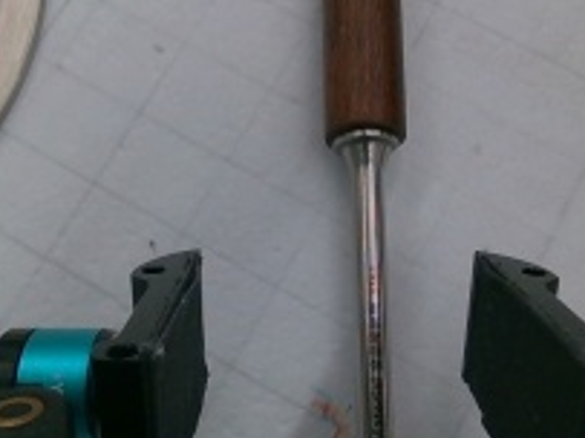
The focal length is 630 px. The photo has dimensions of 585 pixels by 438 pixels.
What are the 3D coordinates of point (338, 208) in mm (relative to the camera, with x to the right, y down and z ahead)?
(10, -2, 136)

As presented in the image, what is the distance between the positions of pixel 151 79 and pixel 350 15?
0.152 feet

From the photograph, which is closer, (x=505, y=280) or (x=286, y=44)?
(x=505, y=280)

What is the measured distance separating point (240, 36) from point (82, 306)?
7.1 centimetres

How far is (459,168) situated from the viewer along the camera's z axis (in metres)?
0.138

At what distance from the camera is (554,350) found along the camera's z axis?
0.074 metres

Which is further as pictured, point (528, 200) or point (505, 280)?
point (528, 200)

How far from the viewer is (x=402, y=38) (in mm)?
137

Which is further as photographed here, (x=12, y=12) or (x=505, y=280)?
(x=12, y=12)

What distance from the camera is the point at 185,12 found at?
0.489 ft

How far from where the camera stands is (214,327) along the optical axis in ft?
0.420

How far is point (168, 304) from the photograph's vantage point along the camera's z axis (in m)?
0.079

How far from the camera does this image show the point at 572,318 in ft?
0.253

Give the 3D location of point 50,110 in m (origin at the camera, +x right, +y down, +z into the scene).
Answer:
(-0.055, -0.024, 0.141)

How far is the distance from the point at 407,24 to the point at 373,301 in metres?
0.067

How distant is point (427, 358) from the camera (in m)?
0.125

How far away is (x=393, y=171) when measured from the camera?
138 mm

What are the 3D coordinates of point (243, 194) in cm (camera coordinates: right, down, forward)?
(-1.1, -0.5, 13.7)

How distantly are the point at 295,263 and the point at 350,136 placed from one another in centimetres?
2.8

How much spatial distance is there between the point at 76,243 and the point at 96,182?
1.4cm

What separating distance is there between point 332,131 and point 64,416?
0.271ft
